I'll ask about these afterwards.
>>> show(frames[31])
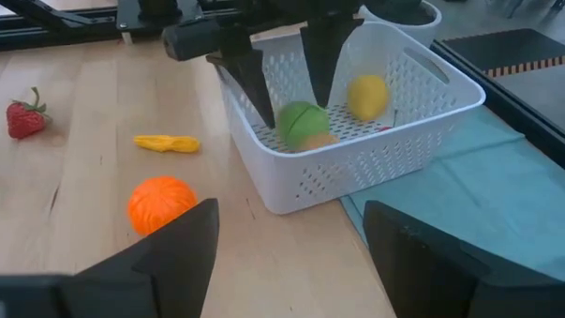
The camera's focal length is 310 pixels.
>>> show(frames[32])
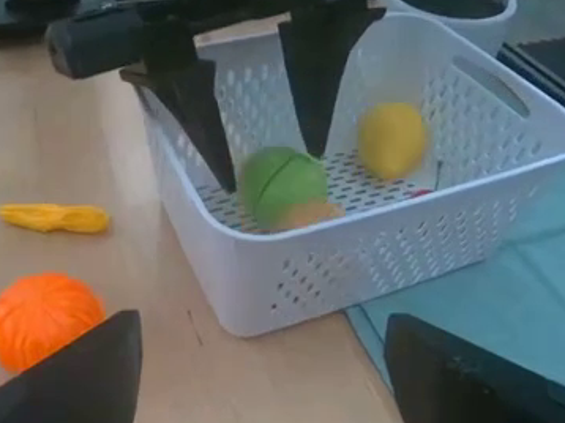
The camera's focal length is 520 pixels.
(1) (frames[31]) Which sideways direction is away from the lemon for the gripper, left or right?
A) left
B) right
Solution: A) left
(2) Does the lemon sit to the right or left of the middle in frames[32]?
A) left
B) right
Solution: B) right
